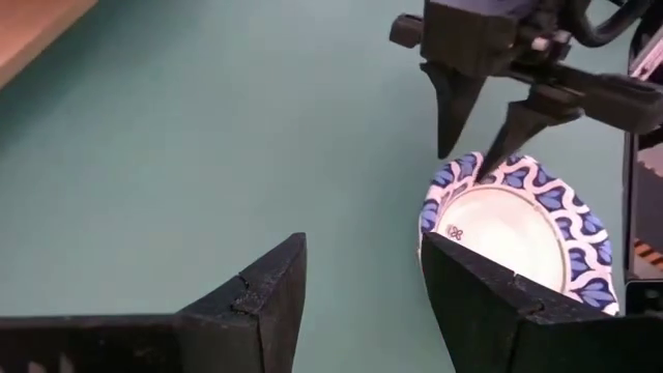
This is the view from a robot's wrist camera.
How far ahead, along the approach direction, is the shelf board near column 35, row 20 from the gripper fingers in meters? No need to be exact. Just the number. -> 0.16
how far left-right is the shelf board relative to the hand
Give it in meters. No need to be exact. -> 0.22 to the left
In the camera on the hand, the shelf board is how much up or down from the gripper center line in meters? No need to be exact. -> 0.09 up
